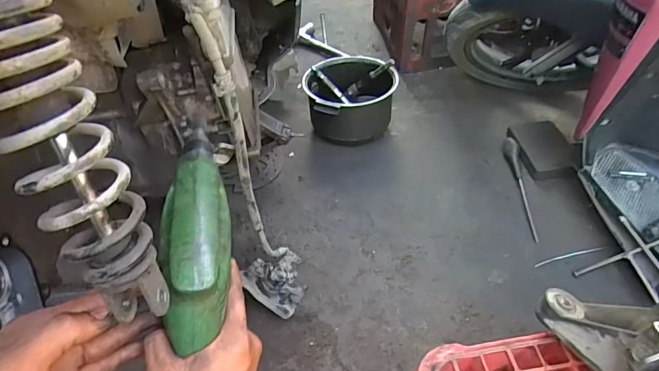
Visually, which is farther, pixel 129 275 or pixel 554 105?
pixel 554 105

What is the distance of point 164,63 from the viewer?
20.91 inches

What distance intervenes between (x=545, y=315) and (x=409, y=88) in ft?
3.086

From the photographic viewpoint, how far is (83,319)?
0.274 m

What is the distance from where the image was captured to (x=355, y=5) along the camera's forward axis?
1.666m

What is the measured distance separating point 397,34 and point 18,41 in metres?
1.248

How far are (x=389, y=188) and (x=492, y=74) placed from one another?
51.5 centimetres

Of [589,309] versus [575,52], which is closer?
[589,309]

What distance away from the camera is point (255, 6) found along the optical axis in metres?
0.723

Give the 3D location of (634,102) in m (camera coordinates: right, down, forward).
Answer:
(0.553, -0.151, 0.769)

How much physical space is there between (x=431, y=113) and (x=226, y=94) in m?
0.833

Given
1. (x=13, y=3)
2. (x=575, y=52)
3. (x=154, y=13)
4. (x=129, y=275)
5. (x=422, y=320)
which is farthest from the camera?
(x=575, y=52)

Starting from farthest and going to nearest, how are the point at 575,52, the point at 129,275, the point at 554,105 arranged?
the point at 554,105, the point at 575,52, the point at 129,275

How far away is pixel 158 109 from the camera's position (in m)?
0.519

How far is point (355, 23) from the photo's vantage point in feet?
5.203

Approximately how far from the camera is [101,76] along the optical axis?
0.545 meters

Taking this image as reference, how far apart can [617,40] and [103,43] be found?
0.738 metres

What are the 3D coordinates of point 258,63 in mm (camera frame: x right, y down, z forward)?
(-147, -254, 884)

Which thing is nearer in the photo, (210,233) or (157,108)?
(210,233)

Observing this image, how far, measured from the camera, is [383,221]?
941 mm

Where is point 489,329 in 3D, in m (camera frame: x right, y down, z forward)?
(0.290, 0.262, 0.770)

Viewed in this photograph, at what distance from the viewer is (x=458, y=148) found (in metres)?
1.091

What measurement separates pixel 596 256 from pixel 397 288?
39.9cm
